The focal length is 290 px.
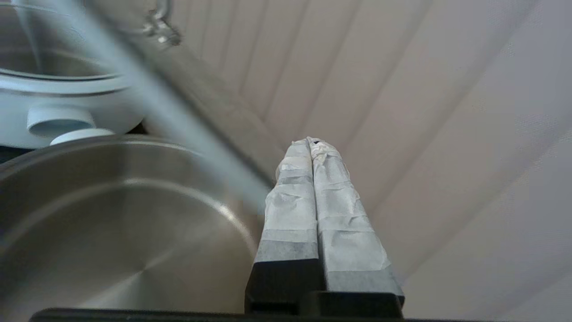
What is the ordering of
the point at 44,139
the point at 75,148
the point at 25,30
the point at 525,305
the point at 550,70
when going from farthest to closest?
the point at 25,30, the point at 44,139, the point at 75,148, the point at 525,305, the point at 550,70

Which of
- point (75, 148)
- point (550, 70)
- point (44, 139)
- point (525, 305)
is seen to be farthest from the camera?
point (44, 139)

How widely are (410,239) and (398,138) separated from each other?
0.367ft

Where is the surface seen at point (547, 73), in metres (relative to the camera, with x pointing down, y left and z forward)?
(-0.064, -0.188, 0.204)

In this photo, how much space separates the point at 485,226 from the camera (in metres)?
0.255

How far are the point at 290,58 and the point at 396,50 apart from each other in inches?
5.70

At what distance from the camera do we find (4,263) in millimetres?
282

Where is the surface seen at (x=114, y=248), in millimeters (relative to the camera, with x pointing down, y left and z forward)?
(104, 207, 340)

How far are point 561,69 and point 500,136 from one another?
2.29 inches

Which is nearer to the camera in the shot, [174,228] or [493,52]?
[493,52]

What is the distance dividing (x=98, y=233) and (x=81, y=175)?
0.072m

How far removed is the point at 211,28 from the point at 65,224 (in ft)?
1.176

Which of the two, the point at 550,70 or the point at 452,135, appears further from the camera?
the point at 452,135

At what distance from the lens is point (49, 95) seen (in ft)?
1.209

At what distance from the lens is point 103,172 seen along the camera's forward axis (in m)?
0.354

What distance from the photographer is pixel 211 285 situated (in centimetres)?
34.9

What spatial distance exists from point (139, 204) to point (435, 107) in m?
0.367

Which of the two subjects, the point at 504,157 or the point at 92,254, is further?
the point at 92,254

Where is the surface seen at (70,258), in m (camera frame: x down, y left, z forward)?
(0.108, 0.241, 0.315)

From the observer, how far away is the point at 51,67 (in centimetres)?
54.0

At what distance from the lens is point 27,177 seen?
0.296 metres

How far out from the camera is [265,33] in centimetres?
39.8

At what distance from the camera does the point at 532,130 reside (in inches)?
8.52
